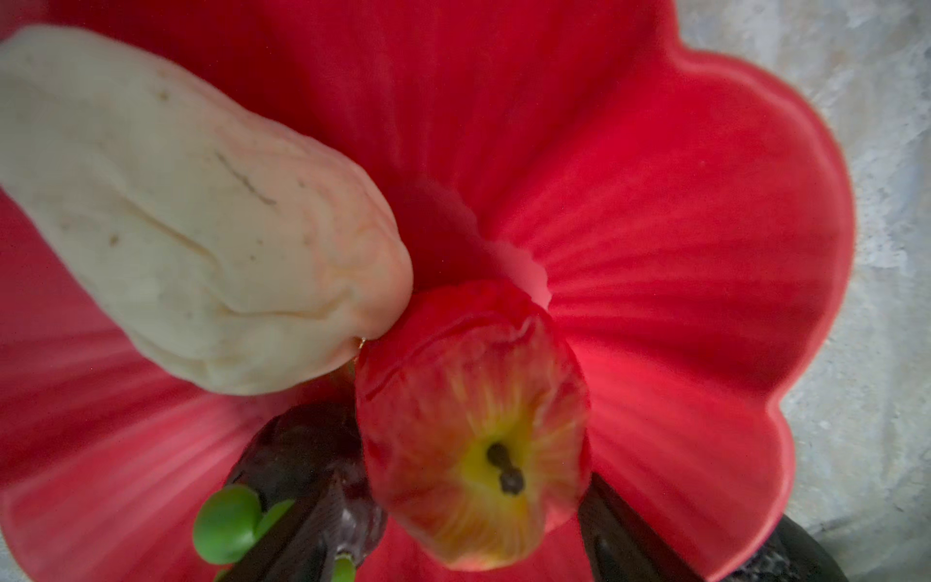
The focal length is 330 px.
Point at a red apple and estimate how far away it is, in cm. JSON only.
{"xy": [473, 403], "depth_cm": 7.5}
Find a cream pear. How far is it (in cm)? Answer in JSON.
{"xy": [201, 216], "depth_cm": 6.0}
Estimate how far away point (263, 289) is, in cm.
6.5
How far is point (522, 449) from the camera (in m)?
0.078
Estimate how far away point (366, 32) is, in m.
0.078
